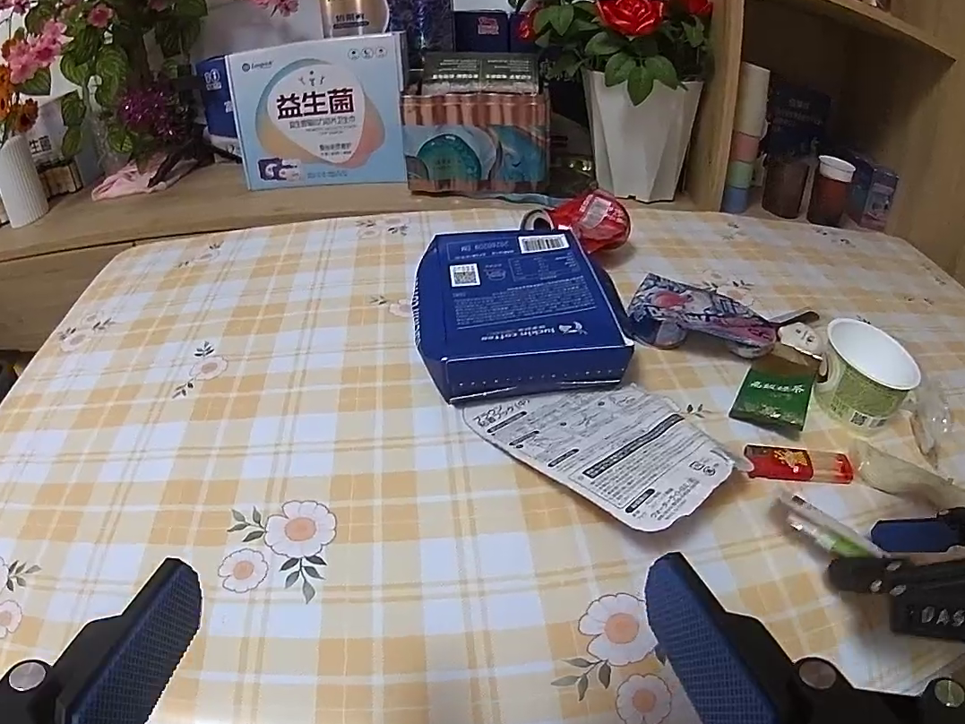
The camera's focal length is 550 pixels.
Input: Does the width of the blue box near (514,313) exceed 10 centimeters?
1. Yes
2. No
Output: 1.
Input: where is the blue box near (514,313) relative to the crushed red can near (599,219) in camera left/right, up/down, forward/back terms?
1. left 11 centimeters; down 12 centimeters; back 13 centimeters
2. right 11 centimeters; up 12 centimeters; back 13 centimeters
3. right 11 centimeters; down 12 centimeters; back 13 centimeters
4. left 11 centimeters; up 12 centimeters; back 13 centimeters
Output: 1.
